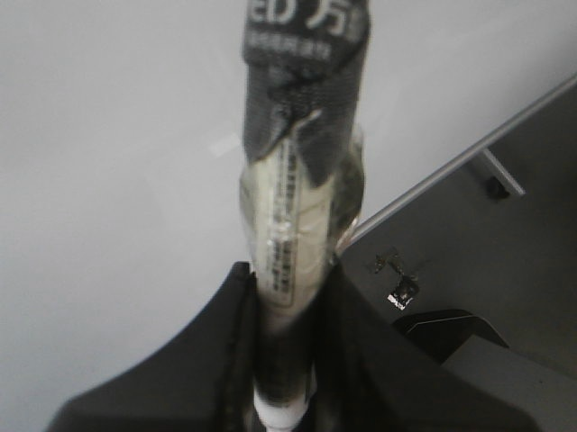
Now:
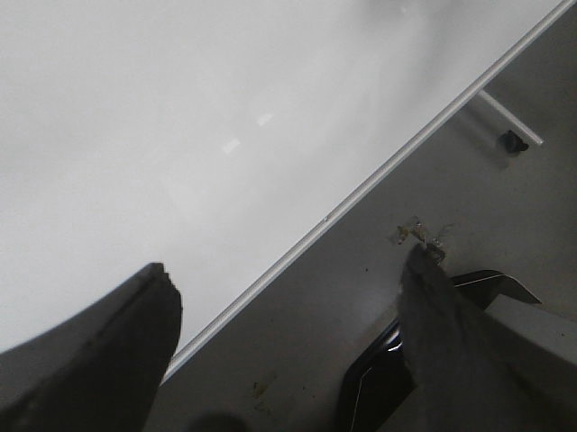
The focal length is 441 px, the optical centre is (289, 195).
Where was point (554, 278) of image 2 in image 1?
[519, 326]
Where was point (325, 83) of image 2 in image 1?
[382, 94]
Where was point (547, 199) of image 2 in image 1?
[521, 248]
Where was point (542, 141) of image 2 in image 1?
[523, 192]
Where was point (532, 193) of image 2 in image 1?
[507, 241]
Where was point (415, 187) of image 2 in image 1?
[397, 218]
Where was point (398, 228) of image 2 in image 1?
[377, 257]
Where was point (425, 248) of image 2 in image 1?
[400, 281]
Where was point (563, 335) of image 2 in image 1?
[540, 383]
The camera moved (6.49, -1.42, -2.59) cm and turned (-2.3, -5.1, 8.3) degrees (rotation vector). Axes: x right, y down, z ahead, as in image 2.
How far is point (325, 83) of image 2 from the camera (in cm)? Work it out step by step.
Same point in image 1: (382, 94)
Lens distortion: small
Corrected for the turn = (382, 94) rotated by (2.3, 5.1, -8.3) degrees = (407, 57)
Shift in x = 407 - 325 = 82 px
Pixels from centre = 407 - 289 = 118 px
Depth = (focal length * move right - pixels from centre * move ahead) / shift = (441 * 6.49 - 118 * (-2.59)) / 82 = (2862.09 - (-305.62)) / 82 = 3167.71 / 82 = 38.6 cm
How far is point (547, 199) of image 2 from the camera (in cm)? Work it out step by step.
Same point in image 1: (521, 248)
Lens distortion: small
Corrected for the turn = (521, 248) rotated by (2.3, 5.1, -8.3) degrees = (577, 194)
Shift in x = 577 - 547 = 30 px
Pixels from centre = 577 - 289 = 288 px
Depth = (focal length * move right - pixels from centre * move ahead) / shift = (441 * 6.49 - 288 * (-2.59)) / 30 = (2862.09 - (-745.92)) / 30 = 3608.01 / 30 = 120.3 cm
